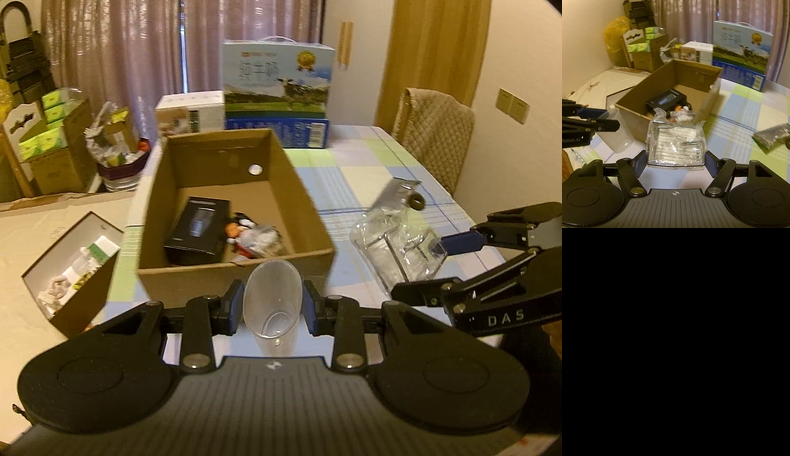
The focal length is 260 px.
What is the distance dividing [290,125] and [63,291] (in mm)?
832

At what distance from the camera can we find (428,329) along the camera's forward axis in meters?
0.072

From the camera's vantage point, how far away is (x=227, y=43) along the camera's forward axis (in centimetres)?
49.7

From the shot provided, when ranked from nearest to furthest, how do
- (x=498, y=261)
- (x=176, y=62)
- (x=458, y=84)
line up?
(x=498, y=261), (x=458, y=84), (x=176, y=62)

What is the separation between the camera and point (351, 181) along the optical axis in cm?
61.1

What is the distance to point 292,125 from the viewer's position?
664 mm

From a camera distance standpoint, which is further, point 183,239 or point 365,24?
point 365,24

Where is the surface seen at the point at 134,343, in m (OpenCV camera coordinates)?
(-0.040, 0.035, 0.062)

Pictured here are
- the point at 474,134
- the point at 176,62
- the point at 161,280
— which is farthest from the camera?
the point at 176,62

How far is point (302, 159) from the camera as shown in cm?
67.0

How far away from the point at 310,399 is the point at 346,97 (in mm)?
1281

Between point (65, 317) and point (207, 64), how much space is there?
1.493 metres

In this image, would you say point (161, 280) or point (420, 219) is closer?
point (161, 280)

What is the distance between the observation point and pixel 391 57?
715 millimetres

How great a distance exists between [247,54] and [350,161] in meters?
0.386

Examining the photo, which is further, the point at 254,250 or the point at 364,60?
the point at 364,60

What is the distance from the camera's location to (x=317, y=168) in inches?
25.29

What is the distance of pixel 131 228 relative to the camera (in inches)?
17.93

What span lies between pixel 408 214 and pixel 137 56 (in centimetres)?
166.7

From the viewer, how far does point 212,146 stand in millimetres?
497

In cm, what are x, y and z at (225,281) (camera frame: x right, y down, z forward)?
(-4.9, 6.0, 26.1)

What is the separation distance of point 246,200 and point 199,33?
1.320m

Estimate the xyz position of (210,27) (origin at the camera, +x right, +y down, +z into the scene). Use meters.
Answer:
(-0.371, -1.150, 1.197)
